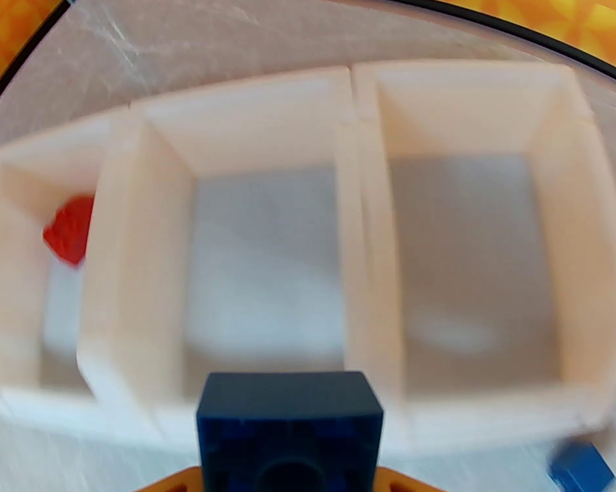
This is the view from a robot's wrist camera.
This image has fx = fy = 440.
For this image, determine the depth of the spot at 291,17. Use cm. 34.0 centimetres
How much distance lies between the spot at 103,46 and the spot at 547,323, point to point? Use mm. 454 millimetres
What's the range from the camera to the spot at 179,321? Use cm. 24.8 centimetres
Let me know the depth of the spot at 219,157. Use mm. 261 millimetres
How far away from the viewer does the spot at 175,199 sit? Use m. 0.254 metres
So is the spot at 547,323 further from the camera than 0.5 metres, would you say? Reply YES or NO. NO
